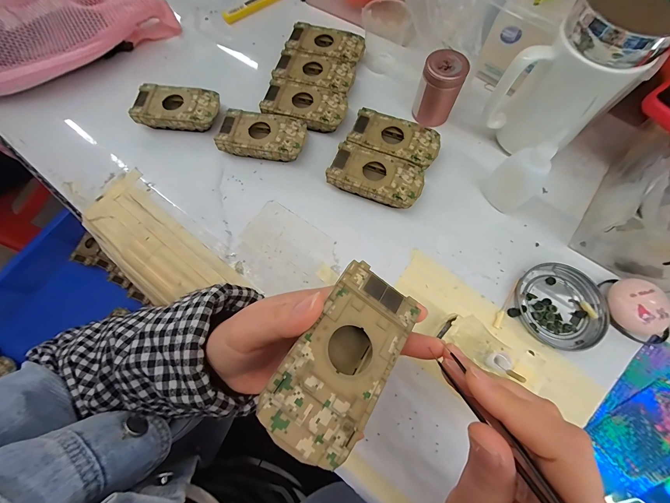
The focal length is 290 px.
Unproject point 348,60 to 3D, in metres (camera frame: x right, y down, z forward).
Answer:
(0.017, -0.238, 0.358)

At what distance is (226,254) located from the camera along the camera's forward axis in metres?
0.297

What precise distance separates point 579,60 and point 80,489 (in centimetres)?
47.0

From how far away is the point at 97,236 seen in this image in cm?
31.5

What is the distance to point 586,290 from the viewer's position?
27.8 centimetres

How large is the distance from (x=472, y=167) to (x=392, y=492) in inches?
12.72

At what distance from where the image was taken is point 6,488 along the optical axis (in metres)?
0.156

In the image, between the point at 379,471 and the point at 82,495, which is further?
the point at 379,471

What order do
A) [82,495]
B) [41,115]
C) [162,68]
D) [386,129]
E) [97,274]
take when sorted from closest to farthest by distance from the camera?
[82,495] < [386,129] < [41,115] < [162,68] < [97,274]

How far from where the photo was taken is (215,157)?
1.105 ft

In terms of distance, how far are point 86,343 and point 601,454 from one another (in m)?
0.450

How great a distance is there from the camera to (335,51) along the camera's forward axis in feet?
1.176

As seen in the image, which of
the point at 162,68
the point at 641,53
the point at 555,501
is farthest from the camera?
the point at 162,68

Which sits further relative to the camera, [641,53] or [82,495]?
[641,53]

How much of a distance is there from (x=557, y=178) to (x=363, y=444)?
344 mm

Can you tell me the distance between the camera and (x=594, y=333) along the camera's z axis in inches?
10.35

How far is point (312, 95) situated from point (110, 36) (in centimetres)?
27.7

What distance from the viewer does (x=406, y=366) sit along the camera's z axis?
256 mm

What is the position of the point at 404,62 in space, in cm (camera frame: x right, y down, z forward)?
(9.4, -25.6, 38.8)

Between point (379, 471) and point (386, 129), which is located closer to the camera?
point (379, 471)

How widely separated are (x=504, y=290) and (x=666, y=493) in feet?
0.588

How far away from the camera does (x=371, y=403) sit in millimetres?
143

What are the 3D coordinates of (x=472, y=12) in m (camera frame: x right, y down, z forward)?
(0.154, -0.268, 0.321)
